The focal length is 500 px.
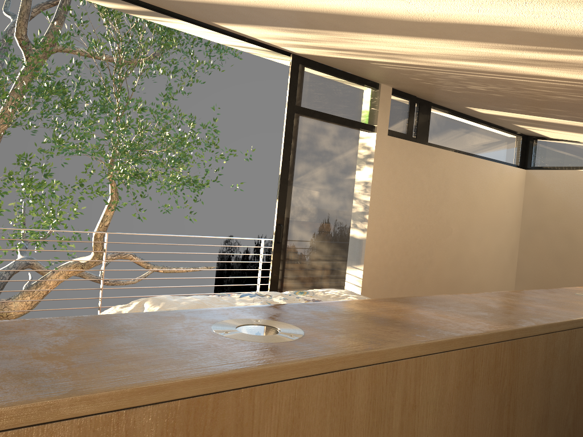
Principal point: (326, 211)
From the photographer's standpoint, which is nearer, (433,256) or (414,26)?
(414,26)

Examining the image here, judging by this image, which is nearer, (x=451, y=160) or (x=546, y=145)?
(x=451, y=160)

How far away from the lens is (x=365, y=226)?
5.06 meters

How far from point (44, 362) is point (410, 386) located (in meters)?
0.50

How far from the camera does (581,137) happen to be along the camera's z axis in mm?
6061

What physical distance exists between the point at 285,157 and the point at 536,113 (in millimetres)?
2521

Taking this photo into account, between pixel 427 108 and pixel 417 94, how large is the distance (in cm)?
40

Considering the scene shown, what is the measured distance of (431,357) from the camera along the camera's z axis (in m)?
0.80

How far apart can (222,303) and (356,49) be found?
204 centimetres

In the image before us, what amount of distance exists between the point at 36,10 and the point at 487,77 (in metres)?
13.0

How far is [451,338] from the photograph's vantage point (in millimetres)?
834

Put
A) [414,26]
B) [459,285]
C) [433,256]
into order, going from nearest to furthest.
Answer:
[414,26], [433,256], [459,285]

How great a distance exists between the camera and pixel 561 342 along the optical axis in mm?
1092

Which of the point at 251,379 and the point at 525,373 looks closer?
the point at 251,379

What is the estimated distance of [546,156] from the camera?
269 inches

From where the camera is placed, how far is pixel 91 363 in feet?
1.80

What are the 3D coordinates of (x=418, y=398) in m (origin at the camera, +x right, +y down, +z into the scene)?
(0.14, 0.29, 0.78)

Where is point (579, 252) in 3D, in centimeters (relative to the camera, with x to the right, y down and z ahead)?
(318, 53, 634)

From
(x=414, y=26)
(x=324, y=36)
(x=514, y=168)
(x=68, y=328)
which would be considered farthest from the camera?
(x=514, y=168)

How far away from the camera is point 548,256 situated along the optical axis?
663 centimetres

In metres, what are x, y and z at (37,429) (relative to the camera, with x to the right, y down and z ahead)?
(-0.25, 0.19, 0.44)

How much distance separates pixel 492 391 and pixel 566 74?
9.09 feet

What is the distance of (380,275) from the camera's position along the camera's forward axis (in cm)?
520
